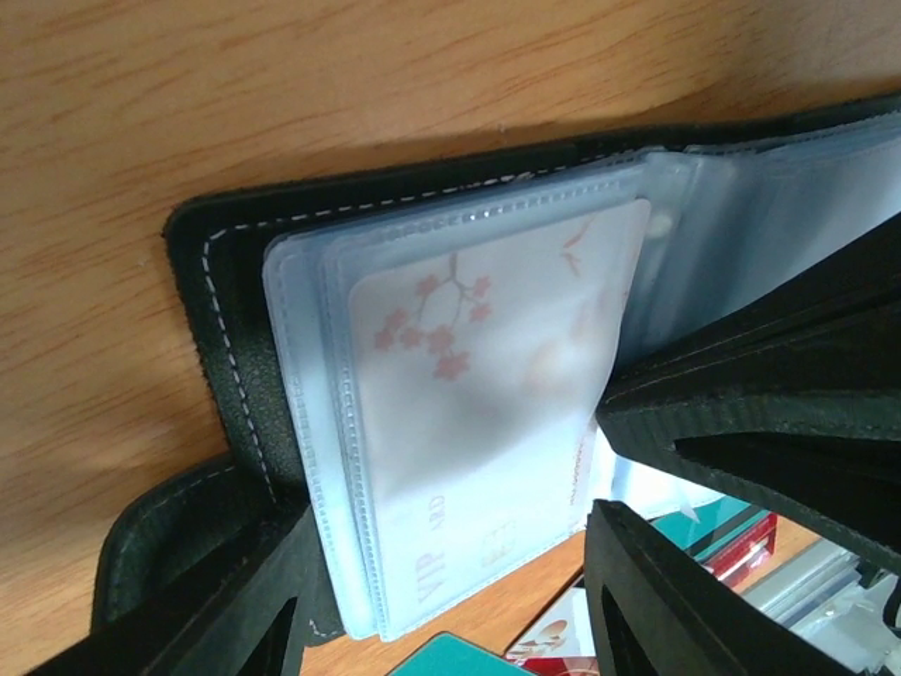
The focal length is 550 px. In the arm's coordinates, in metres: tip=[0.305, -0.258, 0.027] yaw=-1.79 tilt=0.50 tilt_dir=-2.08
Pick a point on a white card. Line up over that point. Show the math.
White card: pixel (486, 341)
Spot straight below the gripper: (433, 502)
Gap right in the image ≈ 0.009 m
Gap up in the image ≈ 0.033 m
Image right, in the arm's axes = (cos(yaw), sin(yaw)) = (cos(-1.79), sin(-1.79)) = (-0.217, -0.976)
Image up, in the arm's axes = (-sin(yaw), cos(yaw)) = (0.976, -0.217)
Move = gap right × image right + gap up × image up = 0.009 × (-0.217, -0.976) + 0.033 × (0.976, -0.217) = (0.030, -0.016) m
New position = tip + move = (0.305, -0.258) + (0.030, -0.016) = (0.335, -0.274) m
Distance to move = √(0.030² + (-0.016)²) = 0.034 m
Already lined up (within 0.02 m)? 0.034 ≥ 0.02, so no
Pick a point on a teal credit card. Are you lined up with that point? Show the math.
Teal credit card: pixel (448, 655)
Spot straight below the gripper: (433, 502)
Gap right in the image ≈ 0.010 m
Gap up in the image ≈ -0.089 m
Image right, in the arm's axes = (cos(yaw), sin(yaw)) = (cos(-1.79), sin(-1.79)) = (-0.217, -0.976)
Image up, in the arm's axes = (-sin(yaw), cos(yaw)) = (0.976, -0.217)
Move = gap right × image right + gap up × image up = 0.010 × (-0.217, -0.976) + (-0.089) × (0.976, -0.217) = (-0.089, 0.010) m
New position = tip + move = (0.305, -0.258) + (-0.089, 0.010) = (0.216, -0.248) m
Distance to move = √((-0.089)² + 0.010²) = 0.090 m
Lined up (within 0.02 m)? 0.090 ≥ 0.02, so no
